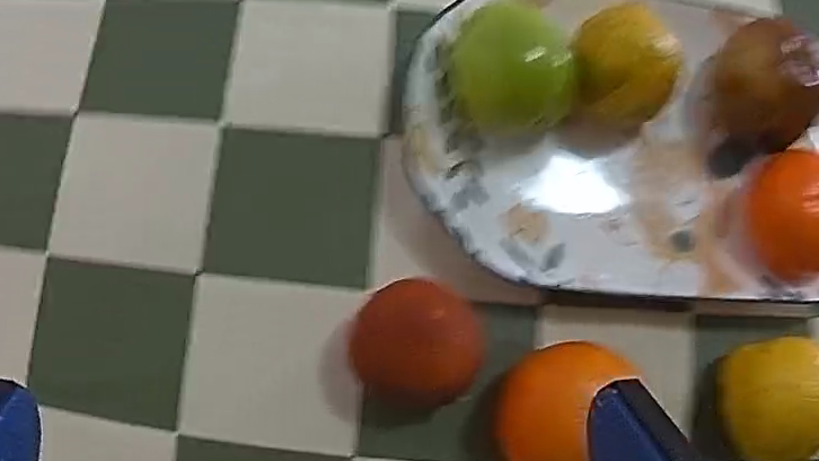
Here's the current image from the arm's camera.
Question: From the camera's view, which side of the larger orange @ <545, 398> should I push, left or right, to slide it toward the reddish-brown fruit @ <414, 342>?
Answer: right

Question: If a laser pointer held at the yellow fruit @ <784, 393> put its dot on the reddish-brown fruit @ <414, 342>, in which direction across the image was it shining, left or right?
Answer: left

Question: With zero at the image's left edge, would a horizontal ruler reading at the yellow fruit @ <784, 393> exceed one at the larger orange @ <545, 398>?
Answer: yes

